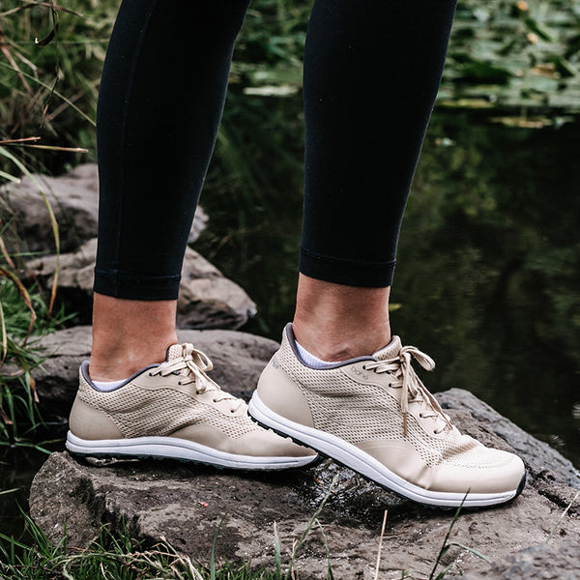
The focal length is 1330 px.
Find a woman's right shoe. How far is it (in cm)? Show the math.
Pixel: (383, 426)
Endpoints: (265, 368), (520, 490)
Span in the image = √((520 - 265)² + (490 - 368)²) = 283 px
Physical span ≈ 26.0 cm
Depth = focal length · physical span / span in the image = 1330 · 26.0 / 283 = 122.2 cm
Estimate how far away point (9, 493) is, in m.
1.466
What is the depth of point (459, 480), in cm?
120.8
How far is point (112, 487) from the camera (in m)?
1.258
